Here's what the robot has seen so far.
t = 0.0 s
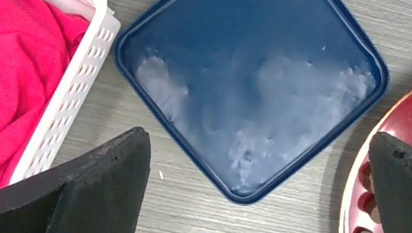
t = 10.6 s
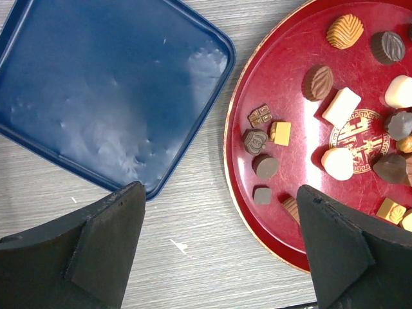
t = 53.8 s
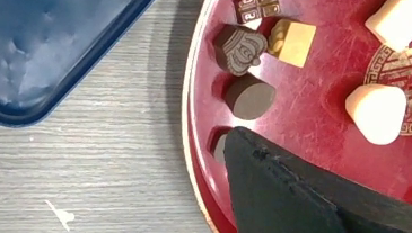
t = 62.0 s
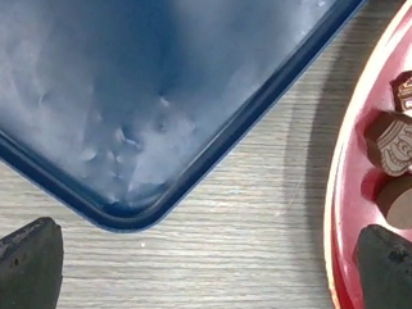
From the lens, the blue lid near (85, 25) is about 22.9 centimetres away.
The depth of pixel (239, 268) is 26.9 centimetres.
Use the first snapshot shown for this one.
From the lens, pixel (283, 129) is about 34.6 centimetres away.
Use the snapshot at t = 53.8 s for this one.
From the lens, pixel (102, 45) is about 25.3 centimetres away.
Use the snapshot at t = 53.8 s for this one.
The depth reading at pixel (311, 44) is 26.9 centimetres.
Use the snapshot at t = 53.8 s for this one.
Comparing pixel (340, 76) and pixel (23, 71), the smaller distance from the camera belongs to pixel (23, 71).
